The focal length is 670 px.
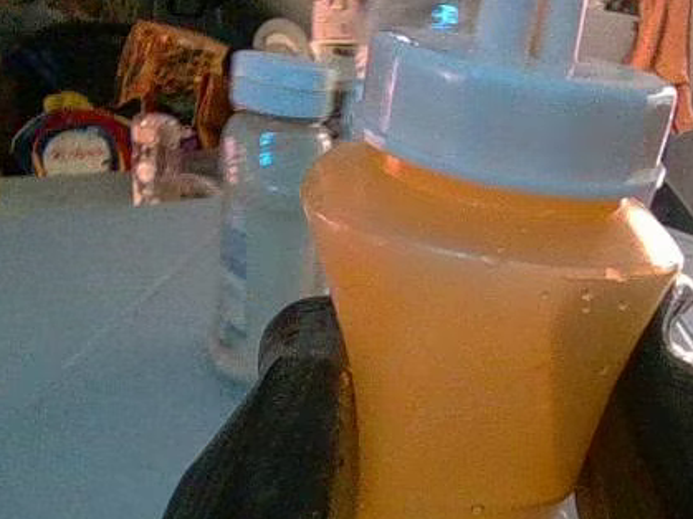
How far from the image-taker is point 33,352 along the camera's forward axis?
0.304 meters

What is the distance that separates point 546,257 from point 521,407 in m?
0.017

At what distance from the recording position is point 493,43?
2.63 inches

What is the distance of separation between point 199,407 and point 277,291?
5.8 cm

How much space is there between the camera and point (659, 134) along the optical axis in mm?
64

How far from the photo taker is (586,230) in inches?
2.55

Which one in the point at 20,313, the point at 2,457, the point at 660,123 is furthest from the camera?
the point at 20,313

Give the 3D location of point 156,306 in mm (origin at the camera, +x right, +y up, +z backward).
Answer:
(-98, -25, -357)

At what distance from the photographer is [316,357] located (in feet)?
0.240

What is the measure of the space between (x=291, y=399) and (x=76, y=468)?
0.665 feet

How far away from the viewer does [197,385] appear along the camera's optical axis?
0.959ft

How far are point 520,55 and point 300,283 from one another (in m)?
0.216

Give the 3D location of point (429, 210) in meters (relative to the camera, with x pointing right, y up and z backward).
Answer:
(0.008, 0.005, -0.066)

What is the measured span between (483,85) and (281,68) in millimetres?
207

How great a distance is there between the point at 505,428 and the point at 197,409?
0.226 m

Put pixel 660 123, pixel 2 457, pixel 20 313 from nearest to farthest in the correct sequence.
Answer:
pixel 660 123 → pixel 2 457 → pixel 20 313

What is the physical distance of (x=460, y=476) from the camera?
74mm

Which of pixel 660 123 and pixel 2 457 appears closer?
pixel 660 123

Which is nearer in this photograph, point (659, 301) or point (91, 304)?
point (659, 301)

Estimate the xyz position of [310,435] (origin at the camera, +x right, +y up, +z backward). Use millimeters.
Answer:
(-3, -16, -62)

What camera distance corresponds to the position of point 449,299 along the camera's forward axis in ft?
0.207

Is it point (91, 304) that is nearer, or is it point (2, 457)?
point (2, 457)

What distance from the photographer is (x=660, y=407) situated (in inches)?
2.49
